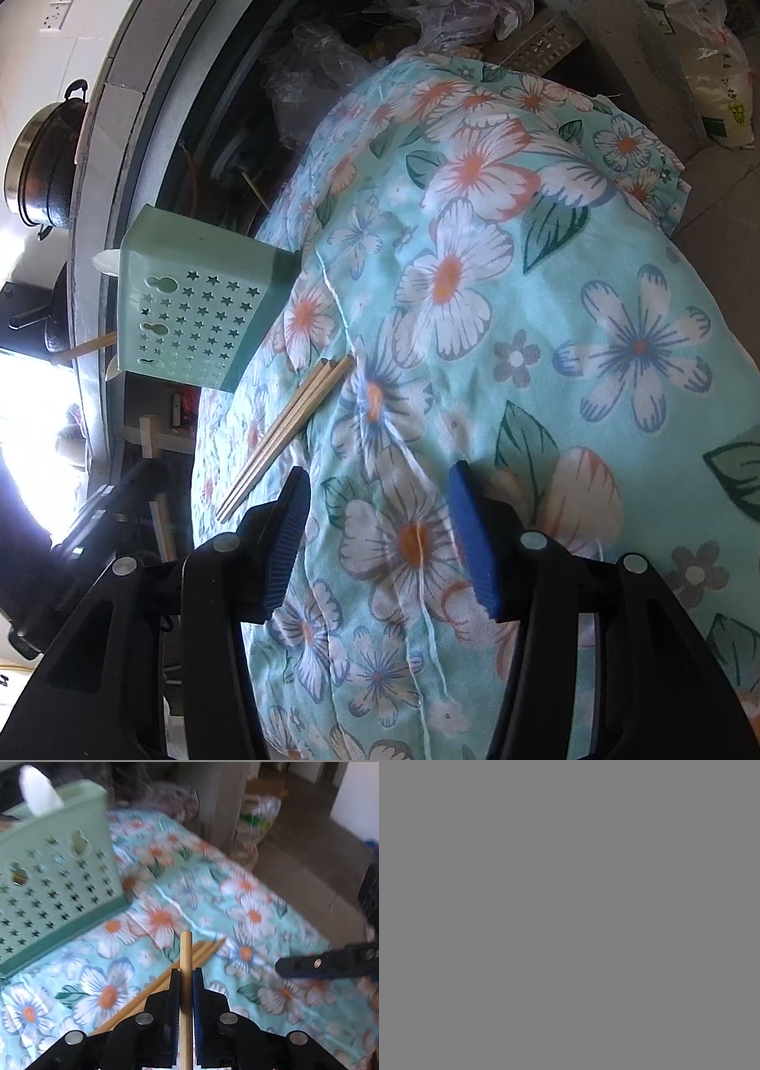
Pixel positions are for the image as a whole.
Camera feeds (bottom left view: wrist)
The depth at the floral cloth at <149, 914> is 0.24 m.
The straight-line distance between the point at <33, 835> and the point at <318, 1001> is 0.31 m.
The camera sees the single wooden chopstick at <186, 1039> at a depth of 0.10 m.
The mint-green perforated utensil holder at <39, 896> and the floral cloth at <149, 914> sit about 0.12 m from each other.
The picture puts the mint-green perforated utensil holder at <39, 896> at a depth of 0.17 m.
